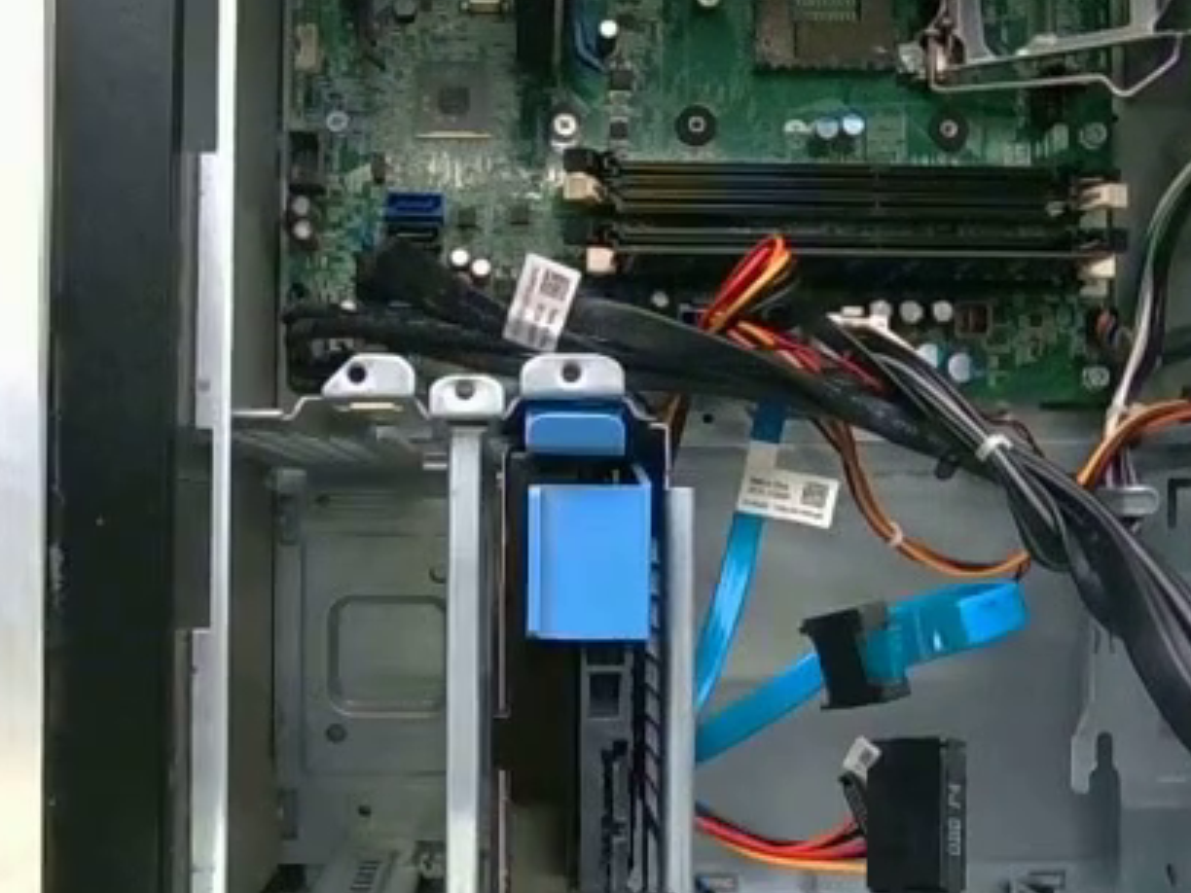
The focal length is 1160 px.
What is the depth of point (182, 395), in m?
0.18
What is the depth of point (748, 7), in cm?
34.2
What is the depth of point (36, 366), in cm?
35.5
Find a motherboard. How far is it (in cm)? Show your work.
Pixel: (614, 30)
Edges: (286, 87), (1112, 96)
Span in the image = √((1112 - 286)² + (96 - 87)²) = 826 px
Physical span ≈ 24.4 cm
Depth = focal length · physical span / span in the image = 1160 · 24.4 / 826 = 34.3 cm
